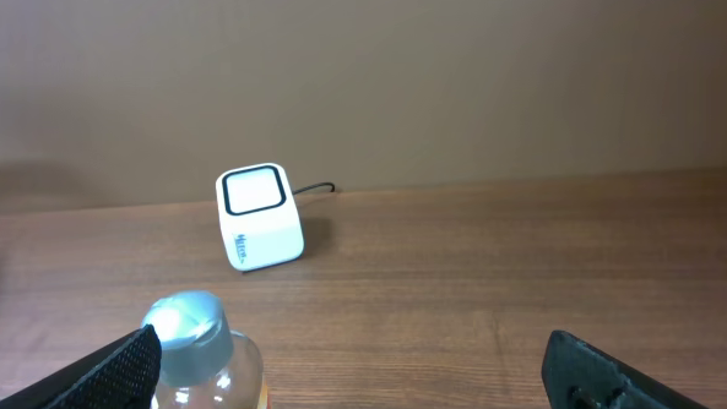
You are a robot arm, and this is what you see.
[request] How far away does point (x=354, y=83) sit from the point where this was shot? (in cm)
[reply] Close to 56.8 cm.
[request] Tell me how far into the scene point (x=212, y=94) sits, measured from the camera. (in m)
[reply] It's about 0.591 m away.
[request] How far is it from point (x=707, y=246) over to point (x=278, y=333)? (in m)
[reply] Just about 0.448 m.
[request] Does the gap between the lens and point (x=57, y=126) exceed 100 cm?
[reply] no
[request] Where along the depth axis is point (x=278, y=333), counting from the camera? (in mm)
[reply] It's about 367 mm away.
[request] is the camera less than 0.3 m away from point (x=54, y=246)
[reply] no
